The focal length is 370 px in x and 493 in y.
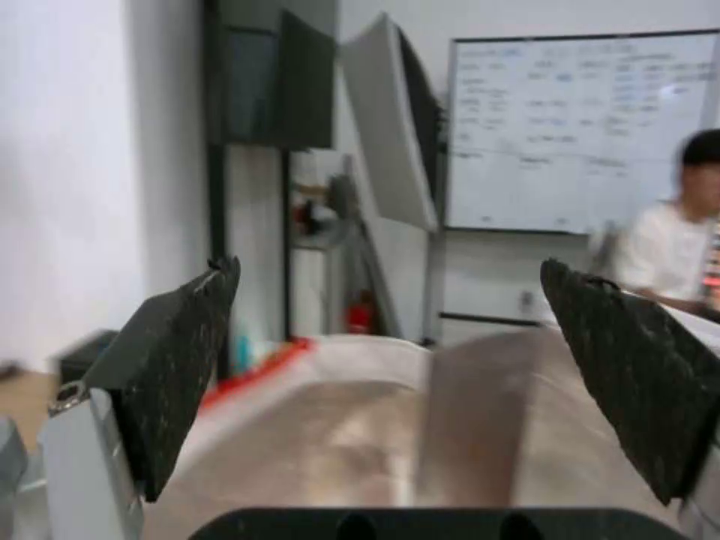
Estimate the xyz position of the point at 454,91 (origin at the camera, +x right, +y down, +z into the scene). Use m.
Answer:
(0.647, -0.940, 2.543)

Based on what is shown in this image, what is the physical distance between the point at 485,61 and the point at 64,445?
2795 mm

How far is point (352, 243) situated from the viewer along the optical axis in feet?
9.250

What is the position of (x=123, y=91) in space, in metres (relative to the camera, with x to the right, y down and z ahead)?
(-0.461, -0.260, 0.698)

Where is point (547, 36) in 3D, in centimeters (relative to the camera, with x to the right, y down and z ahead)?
(122.9, -116.4, 239.9)

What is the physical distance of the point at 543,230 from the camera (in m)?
2.596

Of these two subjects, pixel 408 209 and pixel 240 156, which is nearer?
pixel 240 156

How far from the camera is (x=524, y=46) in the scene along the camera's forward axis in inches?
95.51

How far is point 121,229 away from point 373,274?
2.240 meters

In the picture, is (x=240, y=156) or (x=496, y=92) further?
(x=496, y=92)

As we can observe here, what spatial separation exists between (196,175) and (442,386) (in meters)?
0.814

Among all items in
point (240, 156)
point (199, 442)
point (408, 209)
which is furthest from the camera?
point (408, 209)

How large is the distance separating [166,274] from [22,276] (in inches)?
11.96

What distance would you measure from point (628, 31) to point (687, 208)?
58.50 inches

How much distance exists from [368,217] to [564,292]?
2.884m

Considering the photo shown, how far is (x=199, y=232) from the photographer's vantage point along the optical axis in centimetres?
94.1

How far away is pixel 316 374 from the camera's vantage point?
0.930 feet

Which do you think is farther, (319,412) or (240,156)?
(240,156)

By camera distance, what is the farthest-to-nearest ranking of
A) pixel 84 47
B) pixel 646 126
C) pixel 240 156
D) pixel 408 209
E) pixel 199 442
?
pixel 646 126 → pixel 408 209 → pixel 240 156 → pixel 84 47 → pixel 199 442

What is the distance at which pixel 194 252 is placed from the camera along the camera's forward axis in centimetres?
92.8

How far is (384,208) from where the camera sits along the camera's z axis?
6.655 ft

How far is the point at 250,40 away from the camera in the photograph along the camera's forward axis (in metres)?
0.813

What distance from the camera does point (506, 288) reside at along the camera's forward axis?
2894 mm
